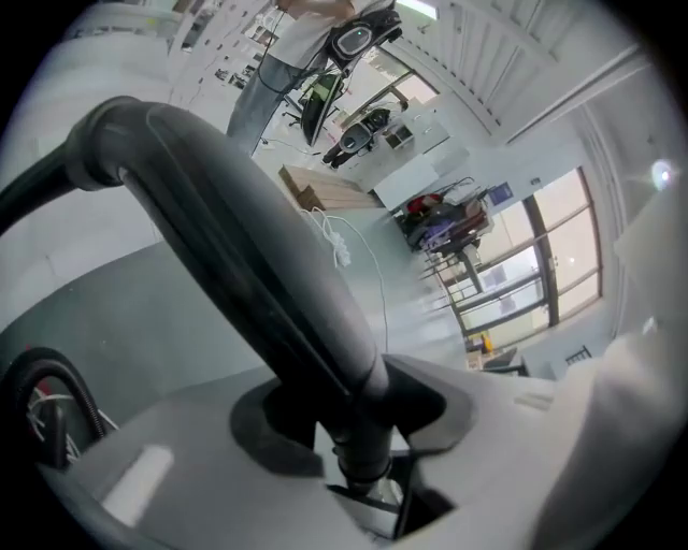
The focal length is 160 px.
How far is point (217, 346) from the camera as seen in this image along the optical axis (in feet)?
1.094

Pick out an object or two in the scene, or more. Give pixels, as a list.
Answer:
- thick handle (248, 248)

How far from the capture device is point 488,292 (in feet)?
10.778

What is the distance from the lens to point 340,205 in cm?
148.4

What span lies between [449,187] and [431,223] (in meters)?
0.823

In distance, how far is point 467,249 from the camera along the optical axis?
92.67 inches

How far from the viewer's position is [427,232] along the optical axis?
8.539 ft

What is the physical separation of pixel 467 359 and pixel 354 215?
4.262m

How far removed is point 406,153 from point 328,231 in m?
2.601

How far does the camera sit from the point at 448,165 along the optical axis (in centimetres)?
221.2

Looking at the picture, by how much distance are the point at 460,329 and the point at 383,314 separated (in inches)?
167.57

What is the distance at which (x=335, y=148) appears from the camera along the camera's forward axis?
2.132 m

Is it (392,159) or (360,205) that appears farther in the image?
(392,159)

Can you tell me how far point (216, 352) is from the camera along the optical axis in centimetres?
32.5

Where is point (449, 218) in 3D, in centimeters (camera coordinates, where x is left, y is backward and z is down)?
(-169.6, -234.4, -95.5)

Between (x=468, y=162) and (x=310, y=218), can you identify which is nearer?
(x=310, y=218)

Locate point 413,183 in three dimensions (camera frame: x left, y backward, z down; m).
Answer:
(-1.124, -2.428, -1.585)

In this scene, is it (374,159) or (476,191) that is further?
(374,159)
